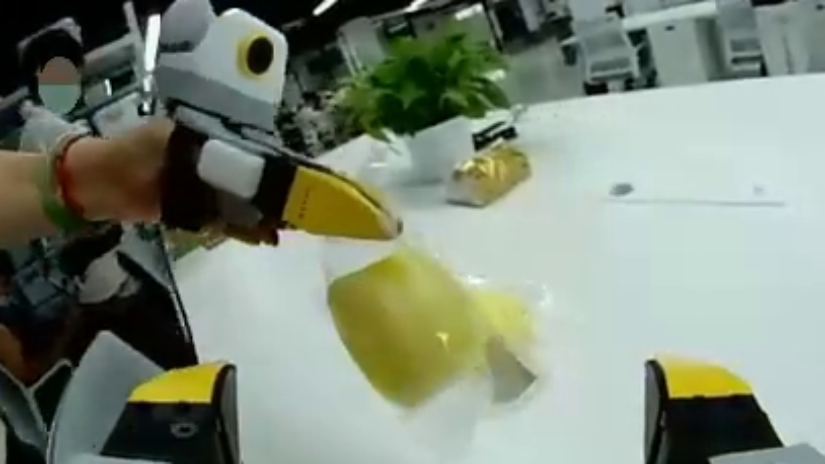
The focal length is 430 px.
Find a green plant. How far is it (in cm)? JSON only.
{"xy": [432, 78], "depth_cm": 88.2}
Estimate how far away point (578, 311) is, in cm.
40.8
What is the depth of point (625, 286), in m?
0.41
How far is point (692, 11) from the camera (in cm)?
266.6
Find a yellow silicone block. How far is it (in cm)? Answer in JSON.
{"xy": [416, 329], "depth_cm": 18.2}
